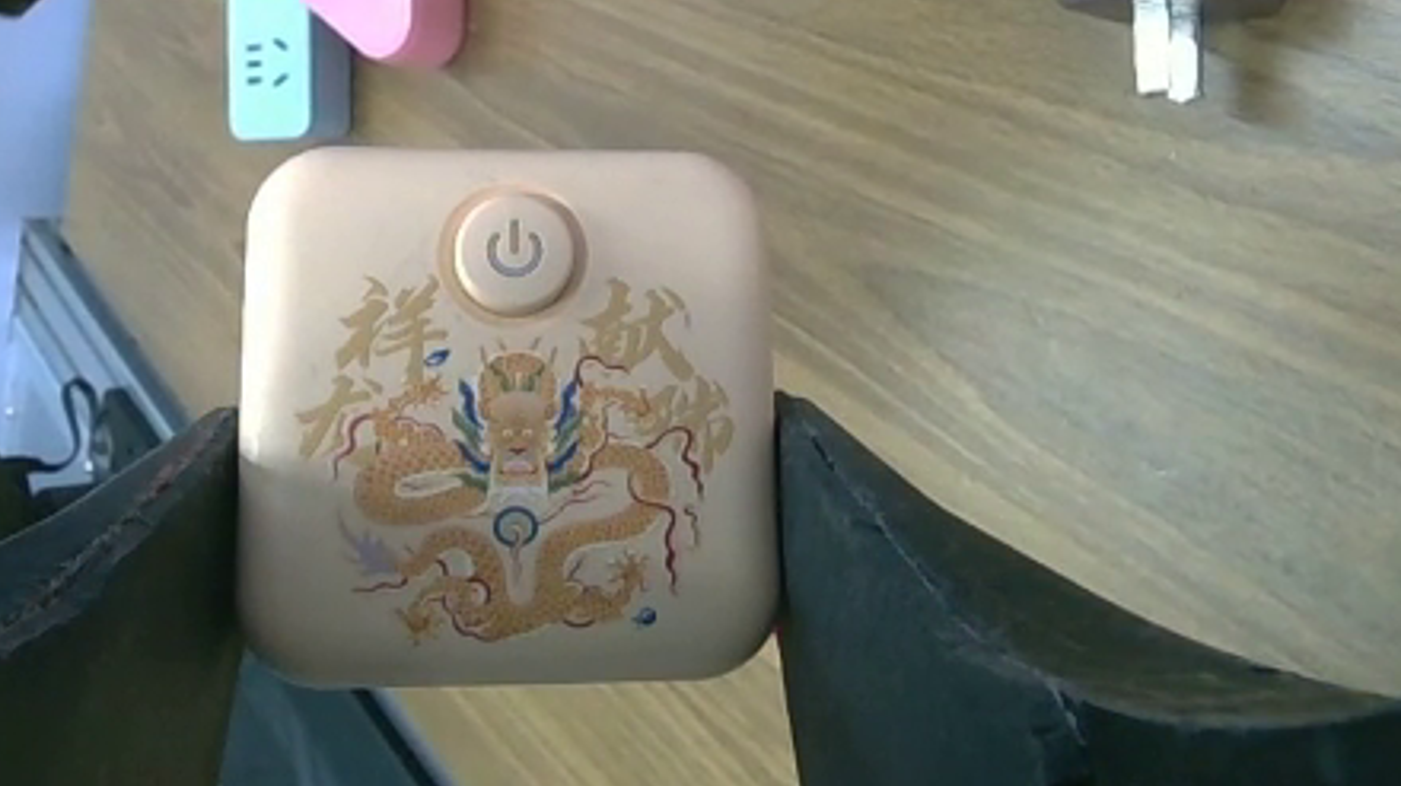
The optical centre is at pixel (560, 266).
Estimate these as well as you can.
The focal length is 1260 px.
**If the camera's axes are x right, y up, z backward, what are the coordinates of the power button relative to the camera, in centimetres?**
-0.5, 0.3, -12.7

